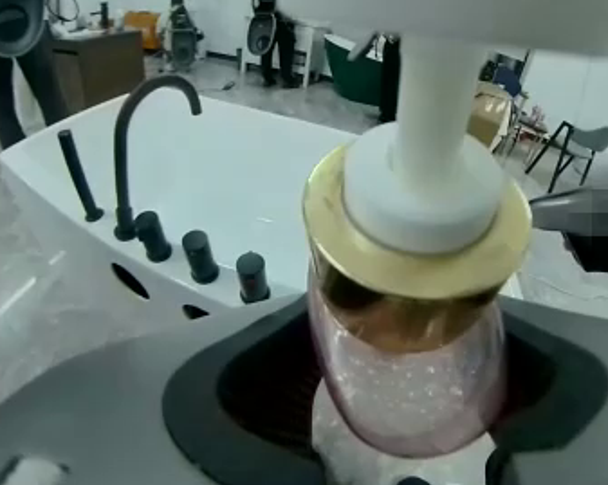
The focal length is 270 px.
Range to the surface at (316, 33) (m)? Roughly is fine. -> 2.6 m
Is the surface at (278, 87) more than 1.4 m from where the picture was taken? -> yes
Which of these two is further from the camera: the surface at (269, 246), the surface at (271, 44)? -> the surface at (271, 44)
